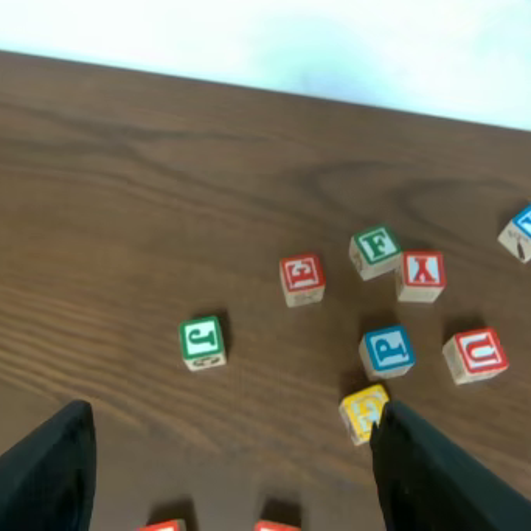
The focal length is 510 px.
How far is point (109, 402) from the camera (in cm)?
39.6
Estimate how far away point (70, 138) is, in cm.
52.3
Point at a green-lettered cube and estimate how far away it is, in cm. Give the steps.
Pixel: (201, 336)
Edges: (197, 319), (207, 367)
Apparent size = sqrt((207 - 197)^2 + (367 - 319)^2) = 49 px
True size ≈ 3.8 cm
Distance from the camera = focal length * true size / apparent size = 510 * 3.8 / 49 = 39.6 cm
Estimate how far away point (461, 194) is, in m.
0.448
